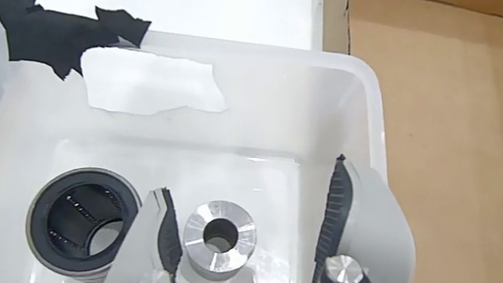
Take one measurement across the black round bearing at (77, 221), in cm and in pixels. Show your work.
Real size ≈ 5.1 cm
Edge pixels: (52, 270), (104, 170)
Size in the image = √((104 − 52)² + (270 − 170)²) = 113 px
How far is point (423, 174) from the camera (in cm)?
28.3
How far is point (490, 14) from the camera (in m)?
0.351
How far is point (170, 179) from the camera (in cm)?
25.5
